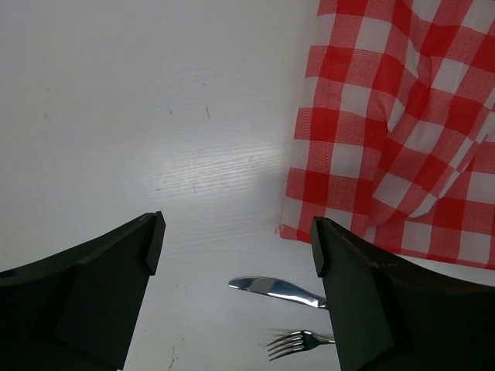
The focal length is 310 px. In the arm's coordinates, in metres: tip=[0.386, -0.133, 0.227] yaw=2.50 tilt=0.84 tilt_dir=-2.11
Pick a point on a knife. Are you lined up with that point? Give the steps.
Knife: at (274, 287)
Going straight down, the gripper lands at: (263, 193)
Offset right in the image: about 0.013 m
Offset up in the image: about -0.115 m
Image right, in the arm's axes = (cos(yaw), sin(yaw)) = (cos(2.50), sin(2.50)) = (-0.801, 0.598)
Image up, in the arm's axes = (-sin(yaw), cos(yaw)) = (-0.598, -0.801)
Move = offset right * image right + offset up * image up = 0.013 * (-0.801, 0.598) + (-0.115) * (-0.598, -0.801) = (0.058, 0.100) m
Target = tip + move = (0.386, -0.133) + (0.058, 0.100) = (0.444, -0.033) m
Length of the move = sqrt(0.058^2 + 0.100^2) = 0.116 m
Lined up (within 0.02 m)? 0.116 >= 0.02, so no
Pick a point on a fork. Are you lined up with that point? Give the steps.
Fork: at (302, 340)
Going straight down, the gripper lands at: (263, 193)
Offset right in the image: about 0.048 m
Offset up in the image: about -0.181 m
Image right, in the arm's axes = (cos(yaw), sin(yaw)) = (cos(2.50), sin(2.50)) = (-0.801, 0.598)
Image up, in the arm's axes = (-sin(yaw), cos(yaw)) = (-0.598, -0.801)
Move = offset right * image right + offset up * image up = 0.048 * (-0.801, 0.598) + (-0.181) * (-0.598, -0.801) = (0.070, 0.174) m
Target = tip + move = (0.386, -0.133) + (0.070, 0.174) = (0.456, 0.041) m
Length of the move = sqrt(0.070^2 + 0.174^2) = 0.188 m
Lined up (within 0.02 m)? 0.188 >= 0.02, so no
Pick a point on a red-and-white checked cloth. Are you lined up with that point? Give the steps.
Red-and-white checked cloth: at (394, 154)
Going straight down, the gripper lands at: (263, 193)
Offset right in the image: about 0.141 m
Offset up in the image: about 0.045 m
Image right, in the arm's axes = (cos(yaw), sin(yaw)) = (cos(2.50), sin(2.50)) = (-0.801, 0.598)
Image up, in the arm's axes = (-sin(yaw), cos(yaw)) = (-0.598, -0.801)
Move = offset right * image right + offset up * image up = 0.141 * (-0.801, 0.598) + 0.045 * (-0.598, -0.801) = (-0.140, 0.048) m
Target = tip + move = (0.386, -0.133) + (-0.140, 0.048) = (0.246, -0.085) m
Length of the move = sqrt((-0.140)^2 + 0.048^2) = 0.148 m
Lined up (within 0.02 m)? 0.148 >= 0.02, so no
